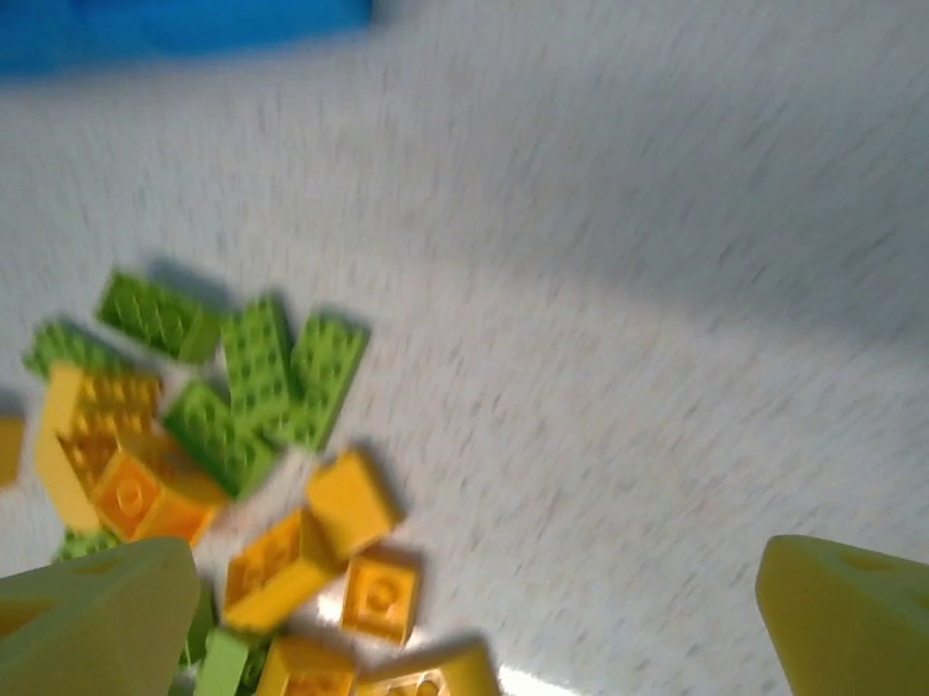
how much further forward from the jaw tips to the green brick at (160, 318)
Measure in centimetres. Digits only. -> 19.9
The green brick at (160, 318) left of the gripper? -> yes
